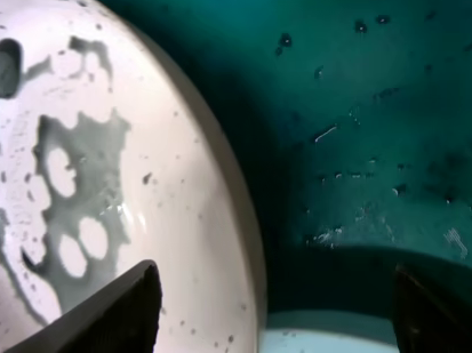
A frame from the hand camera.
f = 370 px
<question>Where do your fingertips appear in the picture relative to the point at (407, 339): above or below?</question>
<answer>Above</answer>
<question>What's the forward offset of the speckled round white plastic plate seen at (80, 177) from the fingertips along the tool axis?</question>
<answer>Around 0.055m</answer>
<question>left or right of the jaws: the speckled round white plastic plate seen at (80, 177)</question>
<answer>Left</answer>
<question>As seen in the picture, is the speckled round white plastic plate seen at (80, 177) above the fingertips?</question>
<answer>Yes</answer>
